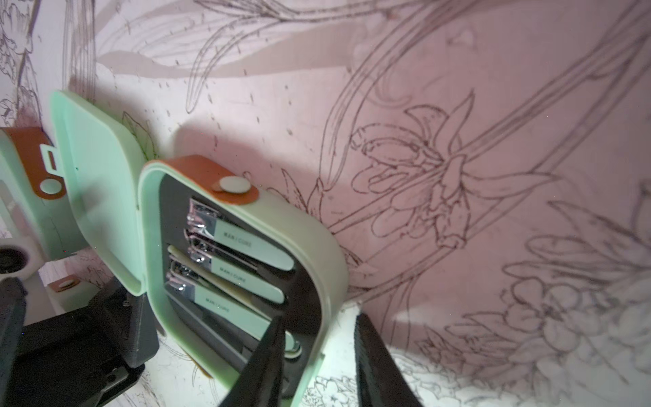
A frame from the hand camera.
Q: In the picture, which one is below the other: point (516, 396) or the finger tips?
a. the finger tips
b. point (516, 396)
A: b
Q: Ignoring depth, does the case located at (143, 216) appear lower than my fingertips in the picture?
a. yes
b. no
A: b
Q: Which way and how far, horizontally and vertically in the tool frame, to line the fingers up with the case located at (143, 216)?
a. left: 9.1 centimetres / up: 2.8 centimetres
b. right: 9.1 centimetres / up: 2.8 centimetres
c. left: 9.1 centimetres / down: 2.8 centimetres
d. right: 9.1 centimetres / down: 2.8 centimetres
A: a
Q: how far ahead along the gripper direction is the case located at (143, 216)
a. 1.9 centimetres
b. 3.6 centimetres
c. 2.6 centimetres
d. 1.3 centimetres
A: b
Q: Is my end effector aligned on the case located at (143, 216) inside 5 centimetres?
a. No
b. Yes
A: a
